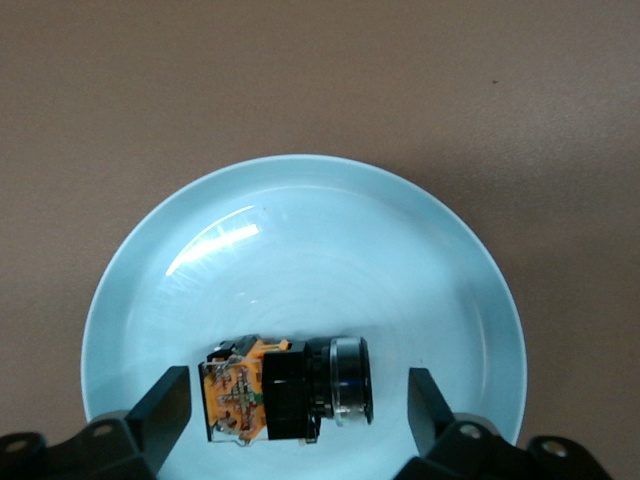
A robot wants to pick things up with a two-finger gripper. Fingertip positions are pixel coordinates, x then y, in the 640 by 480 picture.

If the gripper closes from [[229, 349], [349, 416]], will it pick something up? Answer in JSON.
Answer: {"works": false, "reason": "finger_hits_object"}

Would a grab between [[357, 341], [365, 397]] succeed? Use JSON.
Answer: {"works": false, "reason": "too_narrow"}

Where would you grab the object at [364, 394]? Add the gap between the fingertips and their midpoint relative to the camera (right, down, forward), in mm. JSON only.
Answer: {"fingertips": [[283, 316], [295, 446]], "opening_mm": 60, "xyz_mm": [-14, 60, 168]}

